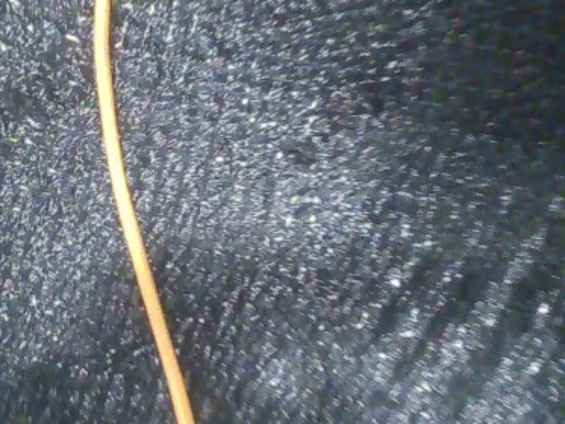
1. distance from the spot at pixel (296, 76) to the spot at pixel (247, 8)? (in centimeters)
3.4 cm
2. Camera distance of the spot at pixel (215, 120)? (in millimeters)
357 mm
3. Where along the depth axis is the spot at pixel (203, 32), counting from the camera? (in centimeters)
36.3 cm
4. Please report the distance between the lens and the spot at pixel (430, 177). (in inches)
14.0 in
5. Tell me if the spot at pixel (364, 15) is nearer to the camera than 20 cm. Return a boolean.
false
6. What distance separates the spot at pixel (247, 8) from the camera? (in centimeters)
36.6 cm
